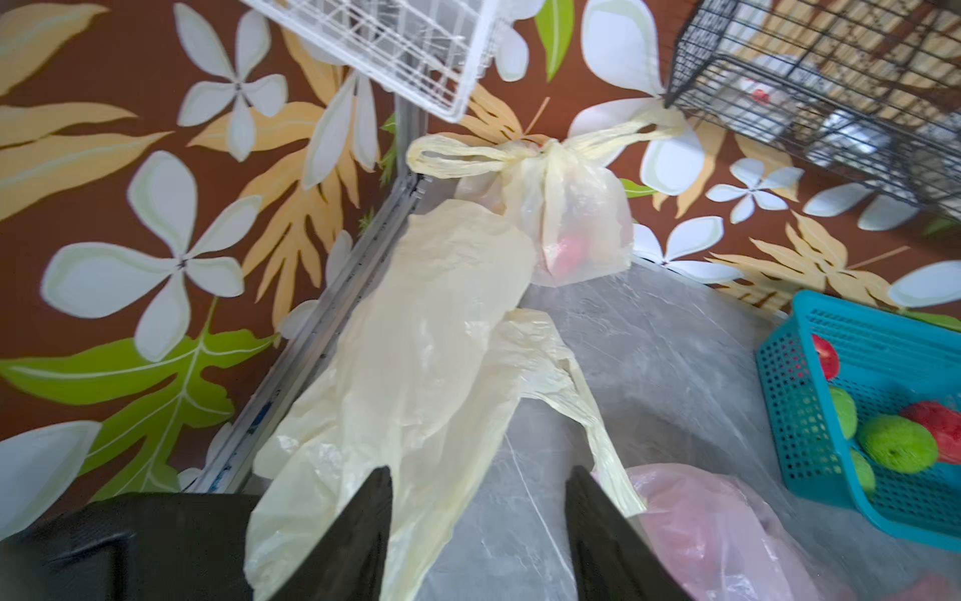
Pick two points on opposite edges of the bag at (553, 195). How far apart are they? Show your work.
Real span ≈ 19.6 cm
Endpoints: (546, 143), (565, 284)
Apparent span = √((565 - 546)² + (284 - 143)²) = 142 px
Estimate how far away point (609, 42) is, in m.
0.381
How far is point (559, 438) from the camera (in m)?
0.412
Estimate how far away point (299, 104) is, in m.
0.306
